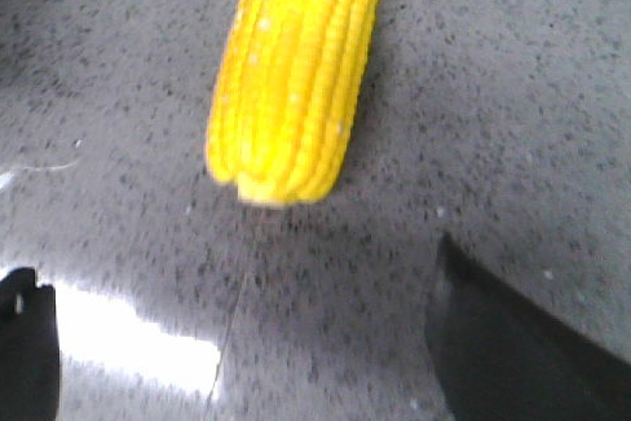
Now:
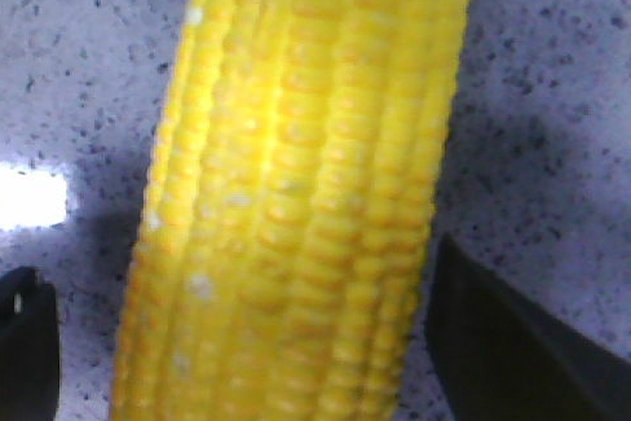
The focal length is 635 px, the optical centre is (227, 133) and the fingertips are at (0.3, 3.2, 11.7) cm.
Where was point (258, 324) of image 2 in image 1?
[289, 37]
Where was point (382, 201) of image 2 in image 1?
out of view
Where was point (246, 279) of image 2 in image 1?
[284, 18]
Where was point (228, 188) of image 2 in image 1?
out of view
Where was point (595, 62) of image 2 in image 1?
out of view
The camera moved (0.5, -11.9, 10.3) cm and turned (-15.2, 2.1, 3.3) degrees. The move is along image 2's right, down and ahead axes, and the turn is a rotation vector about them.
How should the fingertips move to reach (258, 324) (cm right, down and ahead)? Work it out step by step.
Same point in image 1: (289, 37)
Lens distortion: small
Without the rotation = (289, 37) rotated by (15.2, -2.1, -3.3) degrees = (258, -150)
Shift in y = -150 − 324 = -474 px
Pixels from centre = -150 − 133 = -283 px
Depth = (focal length × move down − pixels from centre × move ahead) / shift = (635 × (-11.9) − (-283) × 10.3) / (-474) = (-7556.5 − (-2914.9)) / (-474) = -4641.6 / (-474) = 9.8 cm
Right of the camera = (x − centre x) × depth / focal length = (258 − 227) × 9.8 / 635 = 0.5 cm
Down from the camera = (y − centre y) × depth / focal length = (324 − 133) × 9.8 / 635 = 2.9 cm
Offset = (right, down, depth) − fingertips = (0.5, 2.9, 9.8) − (0.3, 3.2, 11.7) = (0.2, -0.3, -1.9) cm
If I closed now, would that point be between the fingertips? yes
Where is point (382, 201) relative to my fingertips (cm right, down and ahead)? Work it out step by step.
Same point in image 1: out of view, so can't triangulate
Depth by eye ≈ 10.0 cm
Right of the camera = (x − centre x) × depth / focal length = (382 − 227) × 10.0 / 635 = 2.4 cm
Down from the camera = (y − centre y) × depth / focal length = (201 − 133) × 10.0 / 635 = 1.1 cm
Offset = (right, down, depth) − fingertips = (2.4, 1.1, 10.0) − (0.3, 3.2, 11.7) = (2.1, -2.1, -1.7) cm
If I closed now, would that point be between the fingertips? no
